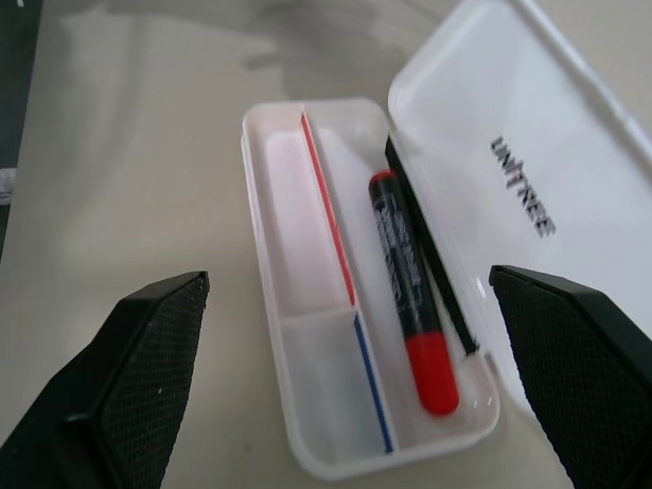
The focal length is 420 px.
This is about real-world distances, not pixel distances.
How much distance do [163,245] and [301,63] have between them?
6.71 inches

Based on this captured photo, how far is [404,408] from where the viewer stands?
0.598 ft

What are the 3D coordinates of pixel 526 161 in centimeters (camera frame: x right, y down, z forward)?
(9.1, -3.8, 19.1)

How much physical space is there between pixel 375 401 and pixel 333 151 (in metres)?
0.15

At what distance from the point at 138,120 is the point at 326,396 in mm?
199

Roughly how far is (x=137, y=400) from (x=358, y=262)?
0.16 m

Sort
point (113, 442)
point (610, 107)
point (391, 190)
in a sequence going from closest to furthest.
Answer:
point (113, 442), point (610, 107), point (391, 190)

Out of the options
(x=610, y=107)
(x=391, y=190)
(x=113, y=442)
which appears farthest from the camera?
(x=391, y=190)

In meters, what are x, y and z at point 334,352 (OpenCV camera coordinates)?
(0.004, 0.050, 0.193)

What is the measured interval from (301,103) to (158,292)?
204 millimetres

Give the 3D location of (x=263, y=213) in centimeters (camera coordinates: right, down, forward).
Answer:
(-3.5, -1.7, 23.1)

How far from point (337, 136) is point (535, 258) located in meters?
0.14

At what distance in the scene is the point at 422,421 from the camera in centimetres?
18.0

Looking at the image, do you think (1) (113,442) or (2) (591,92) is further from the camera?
(2) (591,92)

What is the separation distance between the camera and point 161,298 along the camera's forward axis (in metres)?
0.07

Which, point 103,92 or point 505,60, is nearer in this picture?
point 505,60

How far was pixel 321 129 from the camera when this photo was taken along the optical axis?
0.27m

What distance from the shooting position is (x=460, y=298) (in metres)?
0.20

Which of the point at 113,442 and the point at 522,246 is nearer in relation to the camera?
the point at 113,442

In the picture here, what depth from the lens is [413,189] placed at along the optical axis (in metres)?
0.23

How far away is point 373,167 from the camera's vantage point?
25.4 centimetres

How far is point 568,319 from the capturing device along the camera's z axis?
7.3cm

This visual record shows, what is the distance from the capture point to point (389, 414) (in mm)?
180
